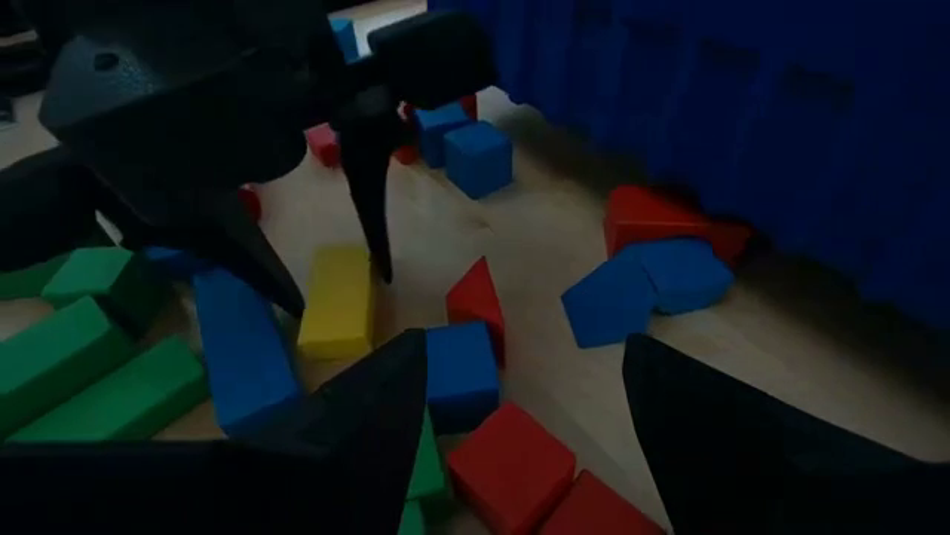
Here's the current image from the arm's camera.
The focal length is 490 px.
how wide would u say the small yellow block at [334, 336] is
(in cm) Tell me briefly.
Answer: Maybe 3.0 centimeters.
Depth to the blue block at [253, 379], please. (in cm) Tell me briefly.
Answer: 18.9 centimeters or so.
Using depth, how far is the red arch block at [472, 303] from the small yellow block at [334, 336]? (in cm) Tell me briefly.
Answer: The distance is about 6.0 centimeters.
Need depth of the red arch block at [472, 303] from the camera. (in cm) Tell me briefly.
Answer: Around 19.2 centimeters.
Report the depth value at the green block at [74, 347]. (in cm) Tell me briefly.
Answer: Close to 18.4 centimeters.
